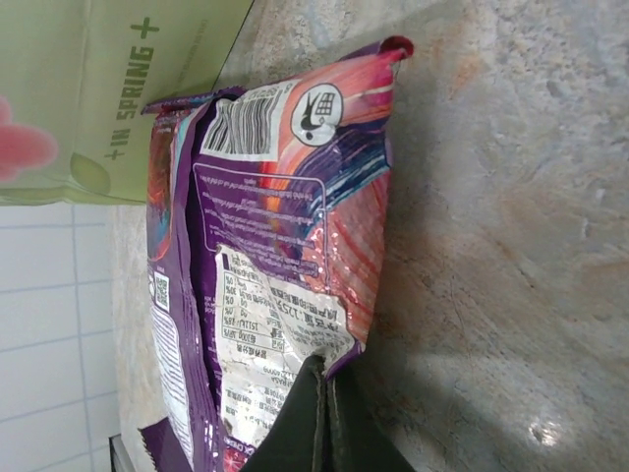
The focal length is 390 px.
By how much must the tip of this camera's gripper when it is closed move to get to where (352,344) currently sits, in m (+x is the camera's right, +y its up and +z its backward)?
(0.005, 0.013, 0.018)

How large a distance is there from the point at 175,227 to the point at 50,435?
49.5 centimetres

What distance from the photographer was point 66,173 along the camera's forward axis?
6.88 inches

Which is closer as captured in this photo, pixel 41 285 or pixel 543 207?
pixel 543 207

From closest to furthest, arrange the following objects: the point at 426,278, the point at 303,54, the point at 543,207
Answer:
the point at 543,207, the point at 426,278, the point at 303,54

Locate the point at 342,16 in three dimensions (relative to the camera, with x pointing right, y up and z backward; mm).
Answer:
(6, 58, -101)

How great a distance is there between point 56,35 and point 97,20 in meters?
0.013

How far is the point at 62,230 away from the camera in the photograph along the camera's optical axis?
454 millimetres

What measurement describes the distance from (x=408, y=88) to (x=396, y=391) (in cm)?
7.2

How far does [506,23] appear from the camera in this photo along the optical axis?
0.221ft

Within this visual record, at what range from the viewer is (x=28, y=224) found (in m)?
0.434

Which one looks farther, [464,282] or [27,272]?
[27,272]

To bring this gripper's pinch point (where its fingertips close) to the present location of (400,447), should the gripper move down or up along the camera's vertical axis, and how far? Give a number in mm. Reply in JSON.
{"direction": "down", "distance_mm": 17}

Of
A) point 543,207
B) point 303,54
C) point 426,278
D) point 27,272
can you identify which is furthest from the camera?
point 27,272

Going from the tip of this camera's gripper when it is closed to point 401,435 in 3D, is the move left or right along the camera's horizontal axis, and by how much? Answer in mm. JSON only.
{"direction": "right", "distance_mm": 18}

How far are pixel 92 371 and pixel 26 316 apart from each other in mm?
102

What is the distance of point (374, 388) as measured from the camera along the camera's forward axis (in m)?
0.100

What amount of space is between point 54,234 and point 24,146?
36.2 centimetres

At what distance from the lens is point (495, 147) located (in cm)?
7.1

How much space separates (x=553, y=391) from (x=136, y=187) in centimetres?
21.1

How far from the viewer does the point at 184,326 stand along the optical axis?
0.392ft

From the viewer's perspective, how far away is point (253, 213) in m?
0.087

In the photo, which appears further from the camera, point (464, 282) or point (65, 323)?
point (65, 323)

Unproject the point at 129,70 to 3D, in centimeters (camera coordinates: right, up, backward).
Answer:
(-6.6, 5.8, -13.4)

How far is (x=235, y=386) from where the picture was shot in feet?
0.362

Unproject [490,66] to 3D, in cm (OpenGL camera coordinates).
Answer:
(3.2, 3.1, -7.0)

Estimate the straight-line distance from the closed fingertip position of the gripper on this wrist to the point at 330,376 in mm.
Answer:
16
